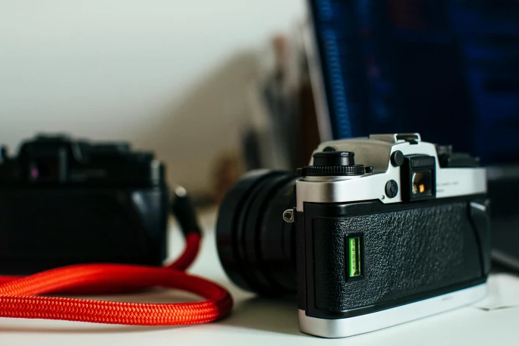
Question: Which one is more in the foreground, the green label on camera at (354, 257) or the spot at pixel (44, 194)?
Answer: I'd say the green label on camera at (354, 257).

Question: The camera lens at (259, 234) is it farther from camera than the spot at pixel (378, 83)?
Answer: no

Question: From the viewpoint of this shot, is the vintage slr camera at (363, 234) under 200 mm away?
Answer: no

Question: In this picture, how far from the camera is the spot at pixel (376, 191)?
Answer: The depth is 44.7 cm.

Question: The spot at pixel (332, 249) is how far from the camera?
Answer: Approximately 43.2 cm.

